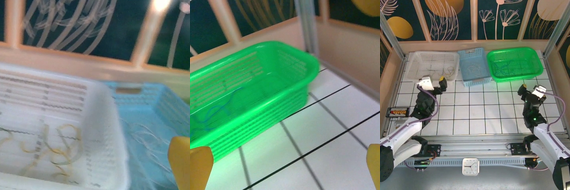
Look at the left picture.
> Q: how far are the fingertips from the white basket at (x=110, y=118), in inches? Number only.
10.4
